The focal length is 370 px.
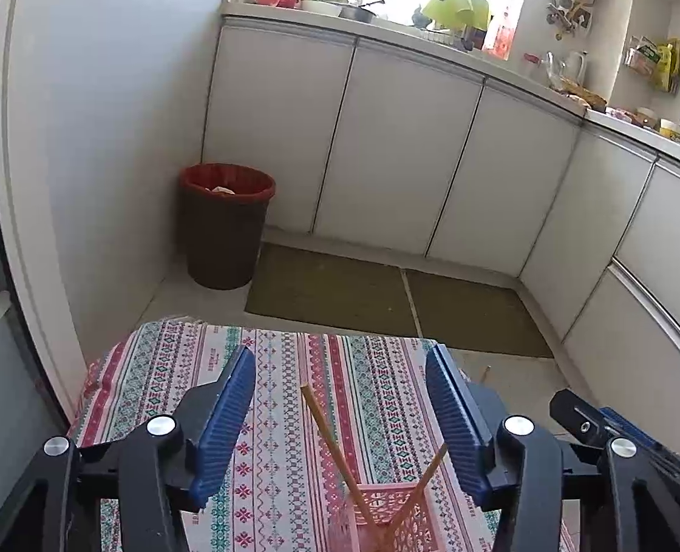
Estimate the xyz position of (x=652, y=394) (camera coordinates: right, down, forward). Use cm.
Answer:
(74.4, 29.3, 62.6)

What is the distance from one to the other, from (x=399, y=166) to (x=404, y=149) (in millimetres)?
58

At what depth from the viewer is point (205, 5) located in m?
0.723

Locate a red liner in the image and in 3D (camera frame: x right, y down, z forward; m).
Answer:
[247, 182], at (-0.275, -0.276, 1.062)

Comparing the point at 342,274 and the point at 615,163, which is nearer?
the point at 615,163

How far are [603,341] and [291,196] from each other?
1.051 m

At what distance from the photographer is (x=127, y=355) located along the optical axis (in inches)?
17.67

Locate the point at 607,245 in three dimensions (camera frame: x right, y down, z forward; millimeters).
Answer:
(776, -81, 884)

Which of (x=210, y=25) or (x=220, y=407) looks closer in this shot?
(x=220, y=407)

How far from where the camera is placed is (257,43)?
0.912 m

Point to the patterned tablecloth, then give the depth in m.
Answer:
[277, 473], 0.378 m

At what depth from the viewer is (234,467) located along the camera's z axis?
1.214 ft

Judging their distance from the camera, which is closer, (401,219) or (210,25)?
(210,25)

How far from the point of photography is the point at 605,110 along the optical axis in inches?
42.67

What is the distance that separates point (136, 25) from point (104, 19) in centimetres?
10.9

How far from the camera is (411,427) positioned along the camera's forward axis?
47.3cm

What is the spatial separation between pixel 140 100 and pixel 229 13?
474mm

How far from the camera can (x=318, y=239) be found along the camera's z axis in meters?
1.277

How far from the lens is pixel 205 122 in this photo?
40.84 inches
